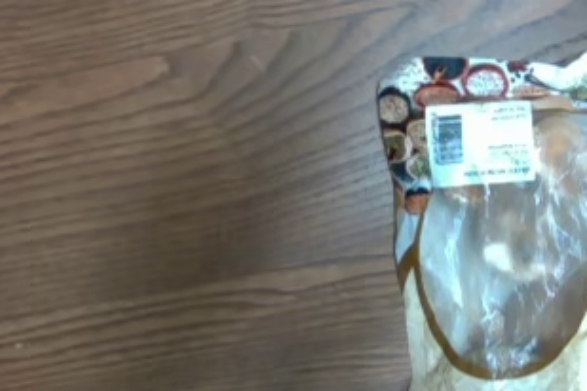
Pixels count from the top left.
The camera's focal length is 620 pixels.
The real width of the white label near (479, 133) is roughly 47 mm.
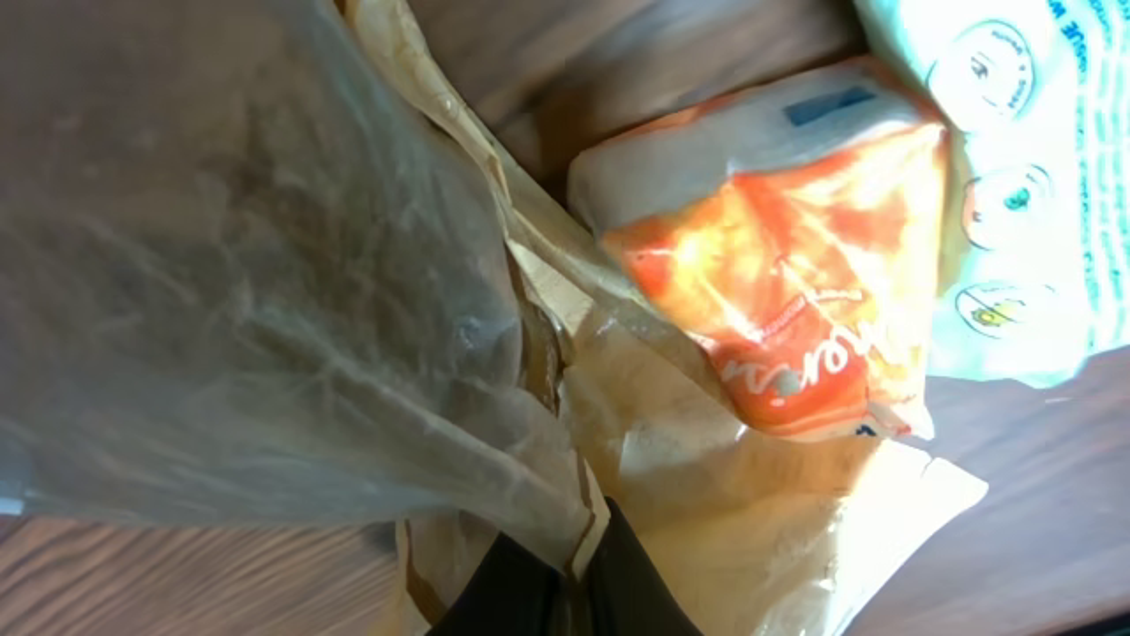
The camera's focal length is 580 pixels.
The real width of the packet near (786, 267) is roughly 51 mm.
